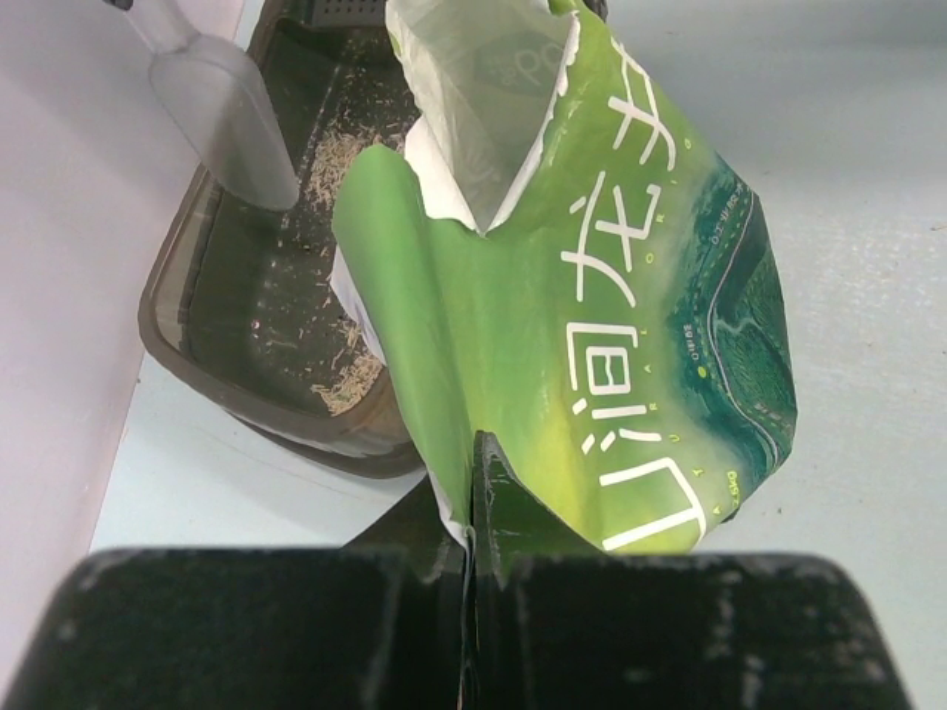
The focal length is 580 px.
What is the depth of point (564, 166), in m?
0.165
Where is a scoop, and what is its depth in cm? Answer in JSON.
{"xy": [209, 85], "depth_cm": 32.0}
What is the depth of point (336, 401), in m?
0.449
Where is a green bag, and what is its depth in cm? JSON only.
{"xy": [560, 265], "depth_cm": 17.6}
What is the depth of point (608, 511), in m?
0.178
